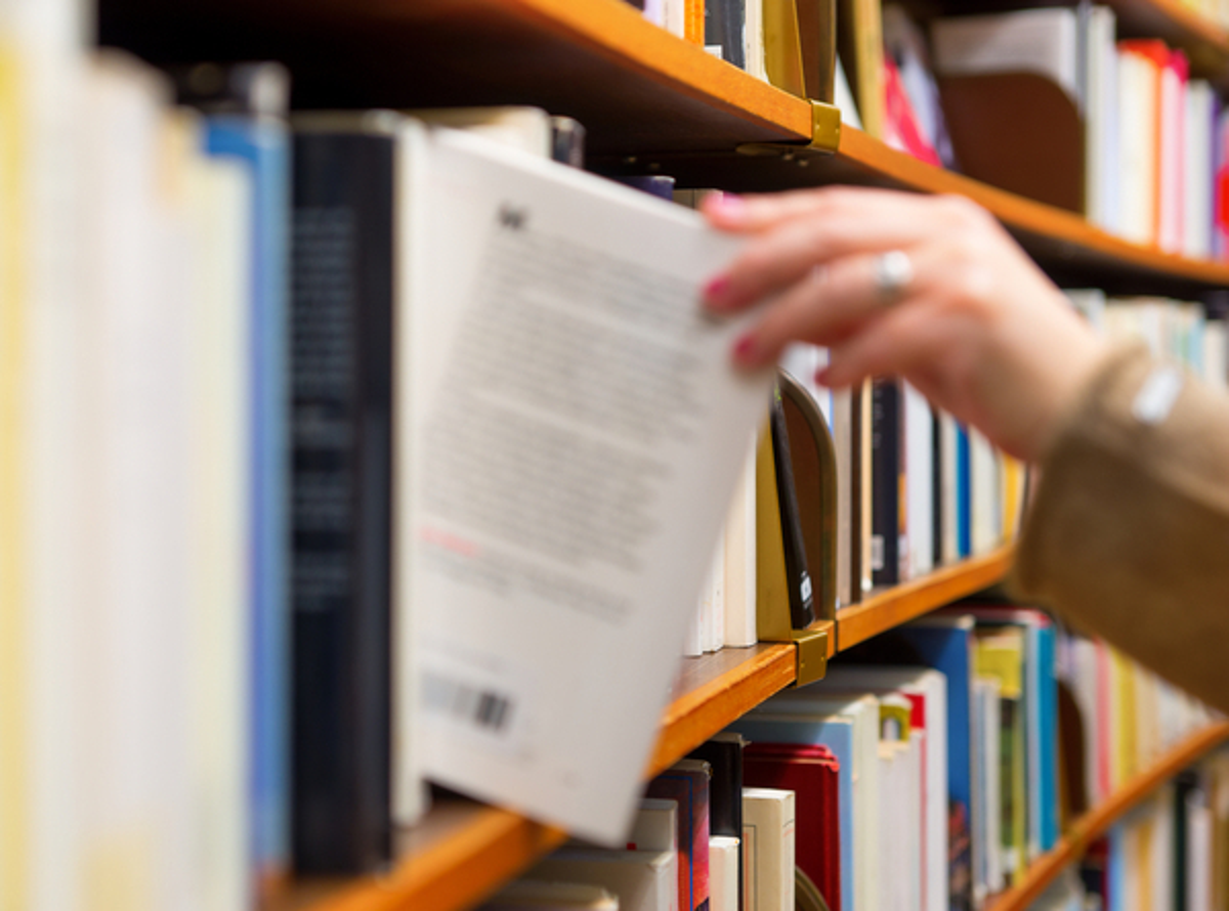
When the black book @ [341, 498] is compared to the yellow book @ [1012, 752], the one with the greater longest dimension is the black book.
The longest measurement of the white book @ [558, 465] is around 0.209 m.
The white book @ [558, 465] has a depth from the camera of 0.616 m.
